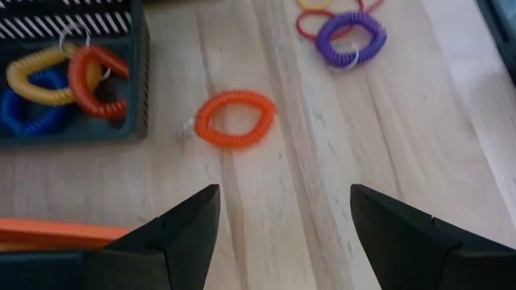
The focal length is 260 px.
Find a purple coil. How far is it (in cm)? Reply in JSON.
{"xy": [341, 60], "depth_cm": 19.3}
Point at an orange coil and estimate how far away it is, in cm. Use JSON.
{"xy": [222, 140], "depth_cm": 18.0}
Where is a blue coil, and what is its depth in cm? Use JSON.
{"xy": [49, 79], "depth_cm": 18.5}
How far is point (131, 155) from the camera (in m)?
0.182
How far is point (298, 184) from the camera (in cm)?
17.9
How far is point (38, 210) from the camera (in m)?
0.172
